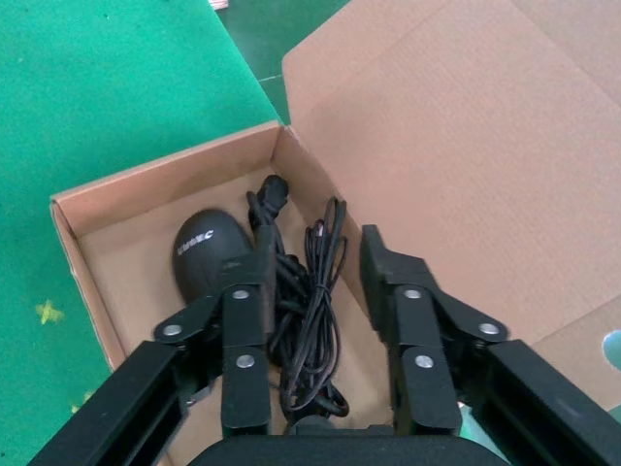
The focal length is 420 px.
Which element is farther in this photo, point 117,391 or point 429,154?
point 429,154

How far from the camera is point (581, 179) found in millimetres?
213

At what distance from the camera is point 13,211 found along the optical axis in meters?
0.29

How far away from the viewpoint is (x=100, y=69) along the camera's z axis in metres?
0.37

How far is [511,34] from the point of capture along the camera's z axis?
23.0cm

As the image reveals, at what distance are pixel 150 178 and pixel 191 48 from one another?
188 mm

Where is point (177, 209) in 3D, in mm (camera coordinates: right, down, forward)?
(-101, -18, 315)

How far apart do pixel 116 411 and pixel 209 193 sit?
264 mm

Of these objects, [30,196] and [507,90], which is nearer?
[507,90]

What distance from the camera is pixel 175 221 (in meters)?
0.31

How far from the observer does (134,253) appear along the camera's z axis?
29.4 centimetres

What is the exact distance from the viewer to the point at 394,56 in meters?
0.26

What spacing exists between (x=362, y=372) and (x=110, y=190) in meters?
0.21

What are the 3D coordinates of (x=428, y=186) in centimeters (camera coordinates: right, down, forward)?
(6.8, -2.7, 24.7)

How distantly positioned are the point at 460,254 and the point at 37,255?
27.2 centimetres

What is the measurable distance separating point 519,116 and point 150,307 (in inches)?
9.87

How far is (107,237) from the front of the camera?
29.4 centimetres

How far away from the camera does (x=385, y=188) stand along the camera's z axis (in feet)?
0.85

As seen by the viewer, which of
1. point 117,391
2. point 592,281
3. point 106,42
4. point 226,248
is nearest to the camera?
point 117,391

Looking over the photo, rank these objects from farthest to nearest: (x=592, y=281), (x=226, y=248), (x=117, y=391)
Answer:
(x=226, y=248)
(x=592, y=281)
(x=117, y=391)

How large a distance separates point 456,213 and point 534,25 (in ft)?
0.34

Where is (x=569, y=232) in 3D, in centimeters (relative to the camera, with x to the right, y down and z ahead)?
(12.9, 0.0, 21.4)

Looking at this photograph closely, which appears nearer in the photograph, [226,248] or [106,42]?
[226,248]
